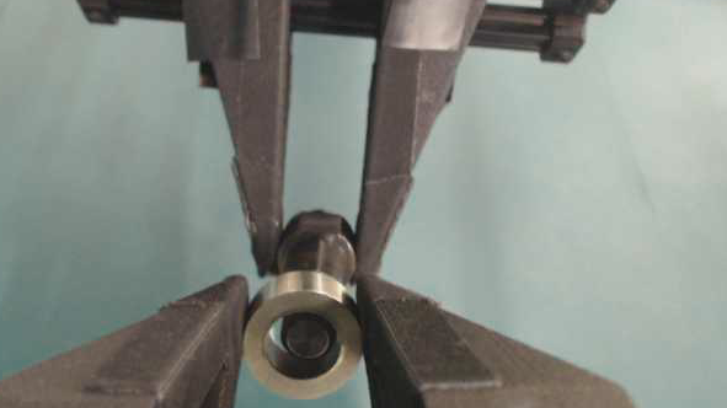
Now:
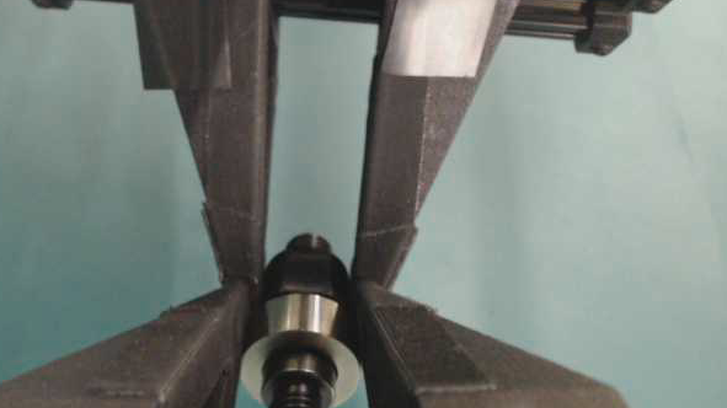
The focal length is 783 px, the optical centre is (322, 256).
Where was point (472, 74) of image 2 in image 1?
[456, 48]
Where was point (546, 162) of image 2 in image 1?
[523, 190]
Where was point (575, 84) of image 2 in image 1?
[547, 125]
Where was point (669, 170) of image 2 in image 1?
[635, 198]
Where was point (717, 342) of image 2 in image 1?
[683, 345]
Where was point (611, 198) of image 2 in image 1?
[583, 221]
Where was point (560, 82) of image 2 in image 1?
[534, 124]
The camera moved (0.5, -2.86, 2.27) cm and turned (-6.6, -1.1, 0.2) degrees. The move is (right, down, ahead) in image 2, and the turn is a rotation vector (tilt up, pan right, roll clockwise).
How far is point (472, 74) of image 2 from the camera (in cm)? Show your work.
Same point in image 1: (456, 48)
Lens distortion: small
Corrected for the turn = (456, 48) rotated by (6.6, 1.1, -0.2) degrees = (476, -54)
Shift in y = -54 − 74 = -128 px
Pixels from centre = -54 − 256 = -310 px
Depth = (focal length × move down − pixels from centre × move ahead) ÷ shift = (783 × (-2.86) − (-310) × 2.27) ÷ (-128) = (-2239.38 − (-703.7)) ÷ (-128) = -1535.68 ÷ (-128) = 12.0 cm
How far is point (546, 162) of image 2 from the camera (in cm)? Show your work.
Same point in image 1: (523, 190)
Lens distortion: small
Corrected for the turn = (523, 190) rotated by (6.6, 1.1, -0.2) degrees = (542, 97)
Shift in y = 97 − 162 = -65 px
Pixels from centre = 97 − 256 = -159 px
Depth = (focal length × move down − pixels from centre × move ahead) ÷ shift = (783 × (-2.86) − (-159) × 2.27) ÷ (-65) = (-2239.38 − (-360.93)) ÷ (-65) = -1878.45 ÷ (-65) = 28.9 cm
